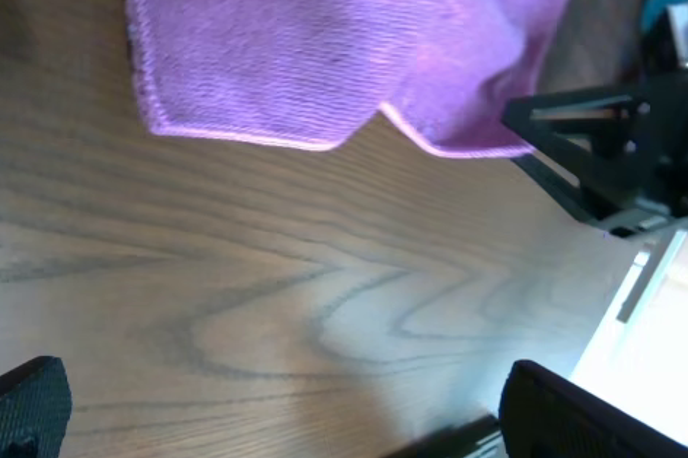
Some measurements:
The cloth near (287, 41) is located 0.125 m from the end effector's fingertips.
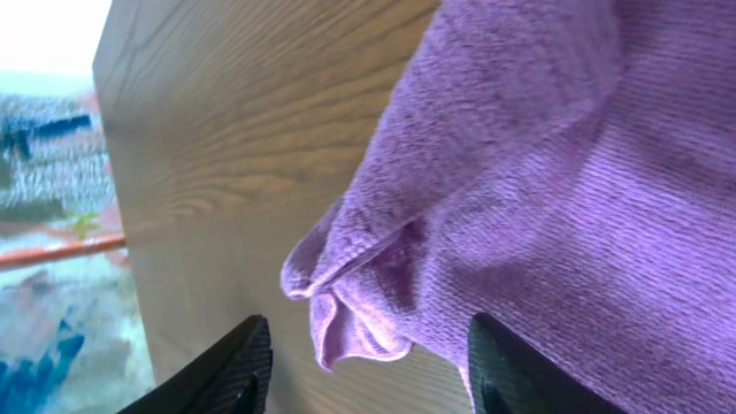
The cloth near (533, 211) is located 0.085 m from the end effector's fingertips.
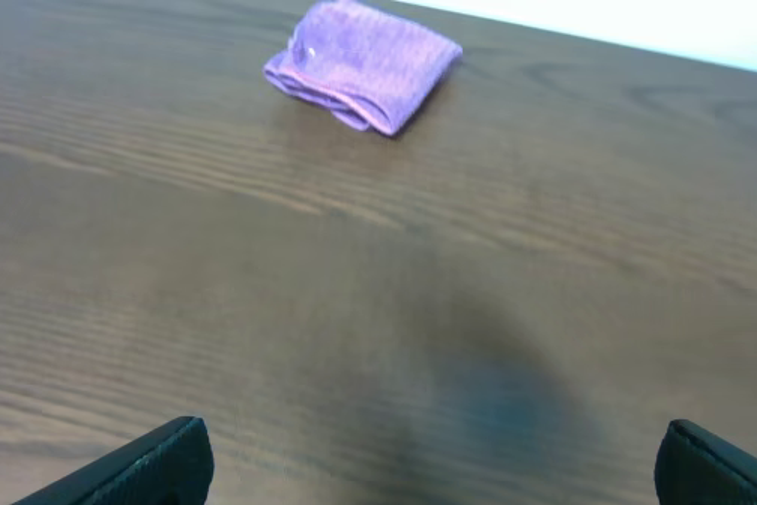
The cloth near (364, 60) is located 0.392 m from the end effector's fingertips.
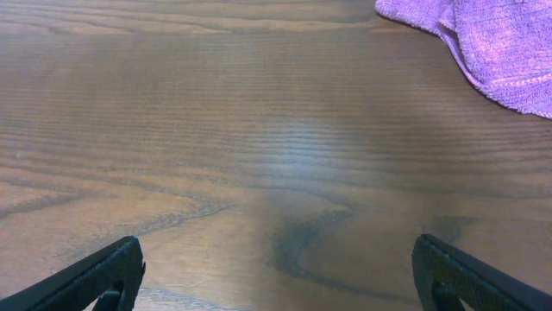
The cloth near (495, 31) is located 0.230 m from the end effector's fingertips.
